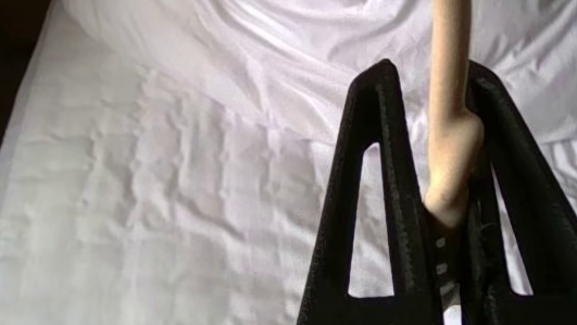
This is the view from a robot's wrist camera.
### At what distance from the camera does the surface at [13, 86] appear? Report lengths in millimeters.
2098 mm.

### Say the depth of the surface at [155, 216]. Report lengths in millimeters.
979 mm.

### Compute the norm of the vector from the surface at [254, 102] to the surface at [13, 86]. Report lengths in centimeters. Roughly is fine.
128 cm.

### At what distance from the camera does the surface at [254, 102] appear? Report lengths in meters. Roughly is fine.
1.06 m.

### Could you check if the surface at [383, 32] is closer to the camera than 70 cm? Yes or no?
No.

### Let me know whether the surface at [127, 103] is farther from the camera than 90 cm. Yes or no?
Yes.

